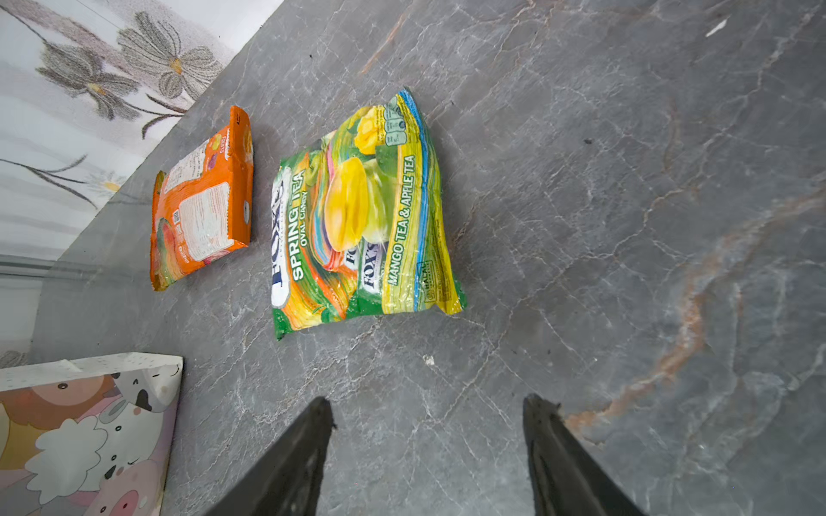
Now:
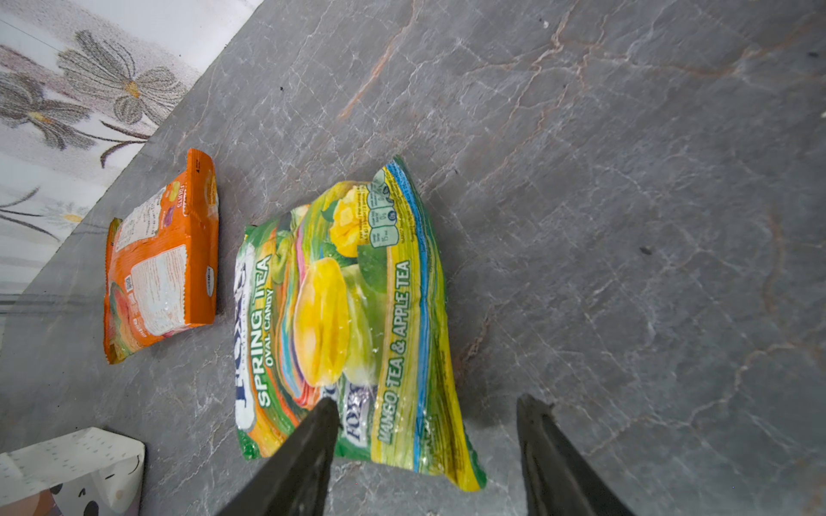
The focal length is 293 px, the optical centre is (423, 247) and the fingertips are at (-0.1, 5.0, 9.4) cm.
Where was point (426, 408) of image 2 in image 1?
[424, 256]
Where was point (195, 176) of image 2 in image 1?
[236, 127]
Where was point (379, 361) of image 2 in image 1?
[390, 223]
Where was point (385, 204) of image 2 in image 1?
[397, 117]
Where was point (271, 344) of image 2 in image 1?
[305, 229]
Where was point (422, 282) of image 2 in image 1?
[424, 172]
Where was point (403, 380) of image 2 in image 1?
[407, 235]
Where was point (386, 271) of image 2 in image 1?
[396, 162]
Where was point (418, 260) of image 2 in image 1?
[421, 156]
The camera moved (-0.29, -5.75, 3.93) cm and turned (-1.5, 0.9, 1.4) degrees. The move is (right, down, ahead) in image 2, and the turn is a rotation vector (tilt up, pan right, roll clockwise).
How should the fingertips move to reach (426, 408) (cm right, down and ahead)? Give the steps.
Match in image 1: (424, 256)
Lens distortion: small
Without the rotation = (424, 256) rotated by (1.5, -0.9, -1.4) degrees = (420, 248)
Shift in y = 248 - 408 = -160 px
Pixels from centre = 248 - 247 = 1 px
Depth = (focal length * move down - pixels from centre * move ahead) / shift = (293 * (-5.75) - 1 * 3.93) / (-160) = (-1684.75 - 3.93) / (-160) = -1688.68 / (-160) = 10.6 cm
Right of the camera ≈ 0.1 cm
Down from the camera ≈ 5.5 cm
From the fingertips = (right, down, depth) - fingertips = (0.1, 5.5, 10.6) - (-0.1, 5.0, 9.4) = (0.2, 0.5, 1.2) cm
Would the fingertips close on that exact spot? maybe
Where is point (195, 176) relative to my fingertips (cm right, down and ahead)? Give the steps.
Match in image 1: (236, 127)
Lens distortion: small, but non-square pixels can throw off triangulation
Estimated depth ≈ 23.5 cm
Right of the camera ≈ -18.4 cm
Down from the camera ≈ -5.4 cm
From the fingertips = (right, down, depth) - fingertips = (-18.4, -5.4, 23.5) - (-0.1, 5.0, 9.4) = (-18.3, -10.4, 14.1) cm
Would the fingertips close on that exact spot? no
